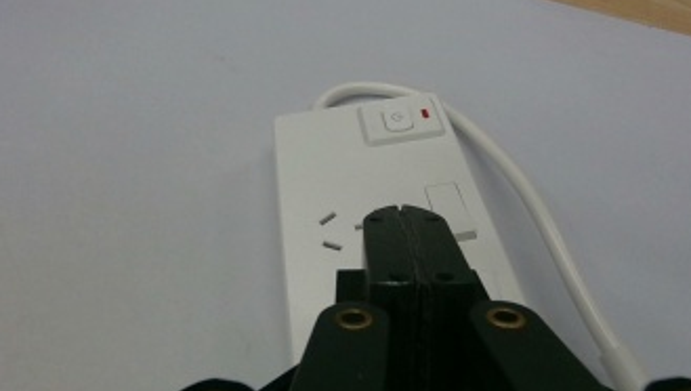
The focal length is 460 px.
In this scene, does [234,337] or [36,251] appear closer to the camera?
[234,337]

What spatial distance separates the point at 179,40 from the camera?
331 millimetres

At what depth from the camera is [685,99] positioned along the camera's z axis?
0.258 m

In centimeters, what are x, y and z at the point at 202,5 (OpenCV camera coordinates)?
(-11.0, -14.7, 36.1)

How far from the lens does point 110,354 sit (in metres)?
0.186

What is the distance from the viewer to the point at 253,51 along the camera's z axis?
1.038 feet

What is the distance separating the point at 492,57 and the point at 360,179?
152 mm

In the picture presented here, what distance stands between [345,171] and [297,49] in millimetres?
143

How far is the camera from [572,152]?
23.8cm

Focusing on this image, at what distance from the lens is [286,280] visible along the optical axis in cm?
17.4

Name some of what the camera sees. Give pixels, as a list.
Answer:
- power strip (379, 202)

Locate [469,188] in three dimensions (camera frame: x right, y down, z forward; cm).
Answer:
(5.4, -0.3, 19.5)

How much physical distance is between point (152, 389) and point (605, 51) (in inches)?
12.55

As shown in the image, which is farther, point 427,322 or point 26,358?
point 26,358

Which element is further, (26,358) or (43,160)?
(43,160)

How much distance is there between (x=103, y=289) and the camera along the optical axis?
205 mm

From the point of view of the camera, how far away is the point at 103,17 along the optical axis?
1.182 ft

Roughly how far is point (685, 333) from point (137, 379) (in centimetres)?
21.8
